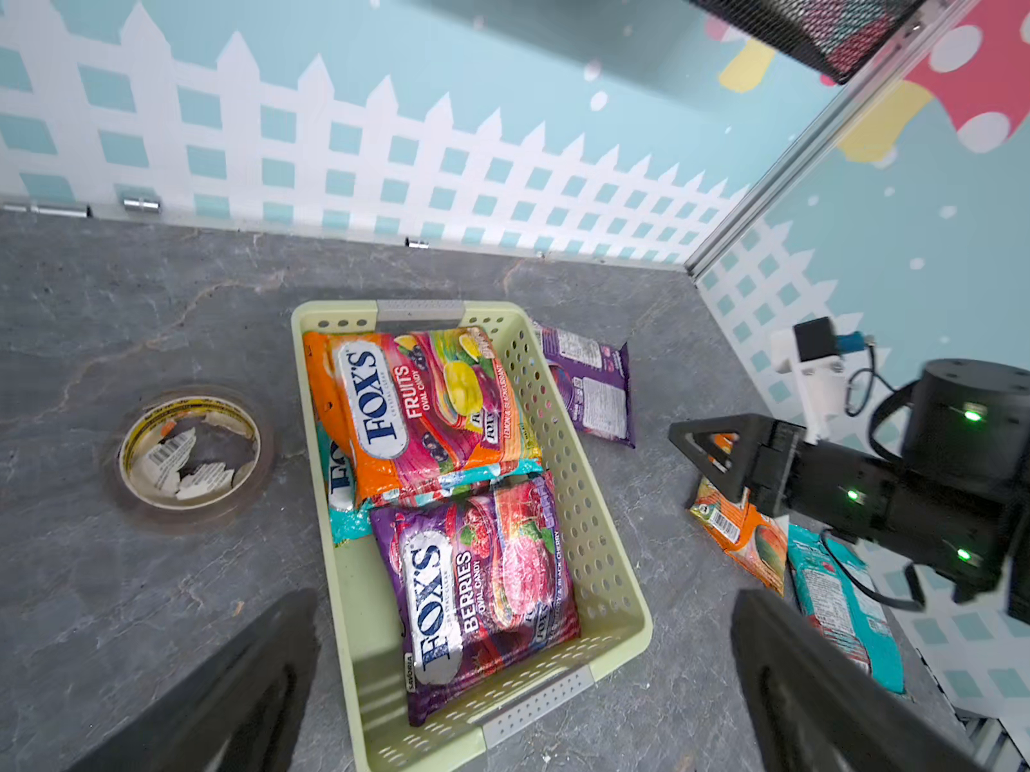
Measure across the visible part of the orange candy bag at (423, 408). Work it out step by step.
Physical size ≈ 13.2 cm
Opposite edges: (412, 333), (437, 498)
Apparent size = √((437 − 412)² + (498 − 333)²) = 167 px
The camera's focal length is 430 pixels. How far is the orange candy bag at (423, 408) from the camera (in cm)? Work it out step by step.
Depth = focal length × physical size / apparent size = 430 × 13.2 / 167 = 34.0 cm
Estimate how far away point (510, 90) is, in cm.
46.8
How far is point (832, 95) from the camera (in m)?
0.640
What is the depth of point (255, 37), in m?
0.358
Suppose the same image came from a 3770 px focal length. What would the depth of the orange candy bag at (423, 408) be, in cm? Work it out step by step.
Depth = focal length × physical size / apparent size = 3770 × 13.2 / 167 = 298.0 cm
